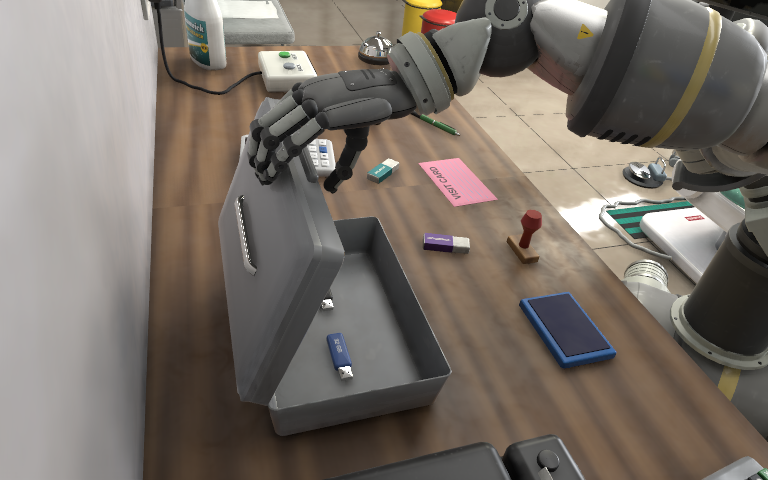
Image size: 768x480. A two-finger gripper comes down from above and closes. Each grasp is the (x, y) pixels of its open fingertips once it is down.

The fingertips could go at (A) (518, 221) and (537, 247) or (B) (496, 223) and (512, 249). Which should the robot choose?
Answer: A

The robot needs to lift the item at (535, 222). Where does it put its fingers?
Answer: [[506, 235], [547, 232]]

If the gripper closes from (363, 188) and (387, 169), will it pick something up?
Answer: No

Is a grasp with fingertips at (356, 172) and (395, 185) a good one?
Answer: Yes

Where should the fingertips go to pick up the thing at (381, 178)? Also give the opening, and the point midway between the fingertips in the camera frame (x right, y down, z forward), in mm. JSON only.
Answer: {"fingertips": [[364, 181], [403, 166]], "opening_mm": 83, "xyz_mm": [1, -104, 856]}

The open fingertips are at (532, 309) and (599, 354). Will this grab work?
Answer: No

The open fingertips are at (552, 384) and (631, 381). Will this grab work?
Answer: No

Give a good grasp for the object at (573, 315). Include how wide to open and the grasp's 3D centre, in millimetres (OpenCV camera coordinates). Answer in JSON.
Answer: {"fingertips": [[530, 336], [597, 324]], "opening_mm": 90, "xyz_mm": [207, 104, 624]}

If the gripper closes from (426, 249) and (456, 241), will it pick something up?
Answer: No

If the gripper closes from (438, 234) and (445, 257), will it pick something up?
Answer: Yes

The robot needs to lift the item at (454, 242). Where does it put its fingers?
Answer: [[453, 232], [456, 262]]

